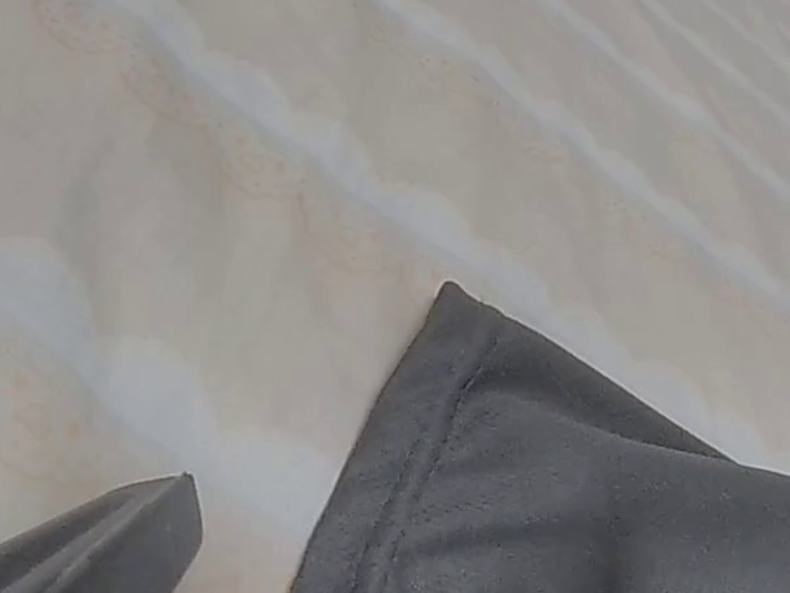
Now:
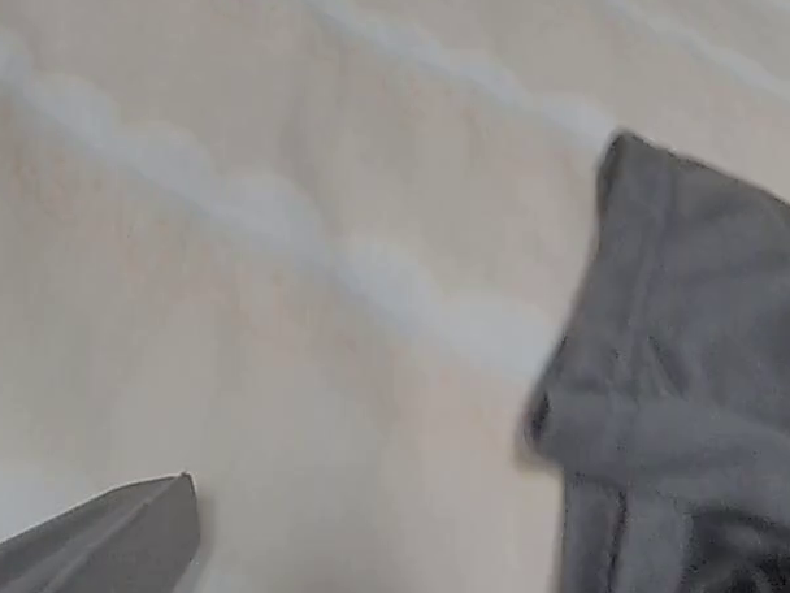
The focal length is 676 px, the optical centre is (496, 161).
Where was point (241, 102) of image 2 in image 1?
[32, 143]
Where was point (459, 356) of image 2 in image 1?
[223, 507]
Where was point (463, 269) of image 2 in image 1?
[248, 397]
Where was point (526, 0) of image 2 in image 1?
[402, 64]
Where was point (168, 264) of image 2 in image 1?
out of view
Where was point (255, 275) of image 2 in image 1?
out of view
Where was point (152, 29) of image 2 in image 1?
out of view
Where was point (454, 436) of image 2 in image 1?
out of view
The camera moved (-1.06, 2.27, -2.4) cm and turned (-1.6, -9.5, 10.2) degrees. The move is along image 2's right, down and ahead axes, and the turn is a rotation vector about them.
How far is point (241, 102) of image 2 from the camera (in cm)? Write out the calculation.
Match in image 1: (32, 143)
Lens distortion: too large to triangulate
Depth ≈ 16.2 cm
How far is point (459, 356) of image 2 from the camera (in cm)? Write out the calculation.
Match in image 1: (223, 507)
Lens distortion: too large to triangulate
Depth ≈ 13.6 cm
